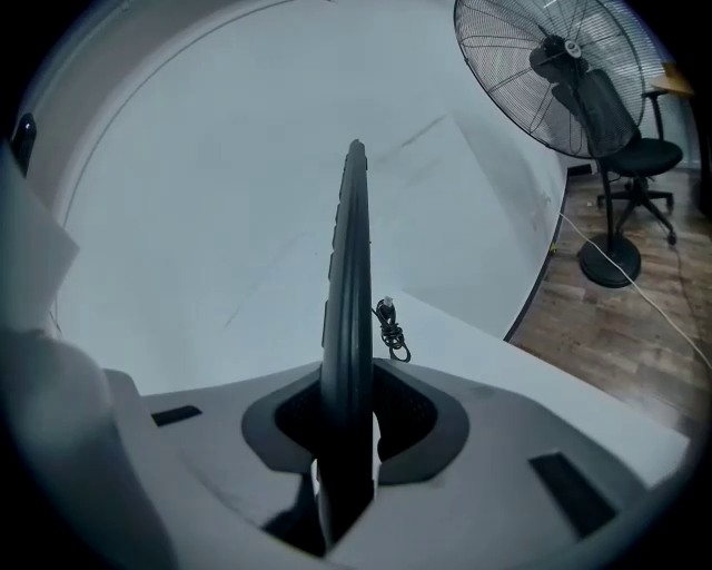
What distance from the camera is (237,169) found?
0.328 m

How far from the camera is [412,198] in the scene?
0.455 metres

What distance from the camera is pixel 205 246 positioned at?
1.125 feet

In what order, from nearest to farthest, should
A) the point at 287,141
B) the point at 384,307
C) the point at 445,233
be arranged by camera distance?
the point at 384,307 < the point at 287,141 < the point at 445,233

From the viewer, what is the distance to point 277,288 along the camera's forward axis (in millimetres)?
414

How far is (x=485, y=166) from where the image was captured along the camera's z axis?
50.2 cm

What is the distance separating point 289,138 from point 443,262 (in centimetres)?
58.2

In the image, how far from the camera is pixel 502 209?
1.838ft

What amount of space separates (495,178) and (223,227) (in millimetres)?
984

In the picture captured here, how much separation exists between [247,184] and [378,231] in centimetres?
36.6

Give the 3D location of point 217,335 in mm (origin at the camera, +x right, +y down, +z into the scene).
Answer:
(-405, 161, 389)

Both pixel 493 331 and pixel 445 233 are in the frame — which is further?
pixel 493 331

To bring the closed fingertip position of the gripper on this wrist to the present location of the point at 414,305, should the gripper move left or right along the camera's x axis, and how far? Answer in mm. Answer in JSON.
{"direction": "right", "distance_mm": 152}

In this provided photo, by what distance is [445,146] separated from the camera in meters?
0.447

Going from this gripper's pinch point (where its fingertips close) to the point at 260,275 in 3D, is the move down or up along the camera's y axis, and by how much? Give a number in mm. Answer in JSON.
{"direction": "up", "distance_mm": 65}

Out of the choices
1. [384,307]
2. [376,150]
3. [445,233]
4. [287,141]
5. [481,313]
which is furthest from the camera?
[481,313]

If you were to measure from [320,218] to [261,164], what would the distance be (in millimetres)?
214

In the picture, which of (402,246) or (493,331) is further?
(493,331)

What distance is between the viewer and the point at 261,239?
382 millimetres

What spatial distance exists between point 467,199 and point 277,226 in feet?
2.044

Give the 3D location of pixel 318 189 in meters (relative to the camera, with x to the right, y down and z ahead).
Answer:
(-0.099, -0.230, 0.392)

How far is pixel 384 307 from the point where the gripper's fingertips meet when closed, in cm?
11.6

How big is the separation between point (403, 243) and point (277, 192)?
14.41 inches

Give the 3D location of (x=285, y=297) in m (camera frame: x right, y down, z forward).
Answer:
(-0.192, 0.047, 0.423)

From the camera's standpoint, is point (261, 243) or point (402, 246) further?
point (402, 246)

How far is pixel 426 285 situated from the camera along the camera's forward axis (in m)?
0.520

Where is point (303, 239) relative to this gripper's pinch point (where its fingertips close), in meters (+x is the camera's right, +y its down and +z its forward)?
(-0.131, -0.155, 0.301)
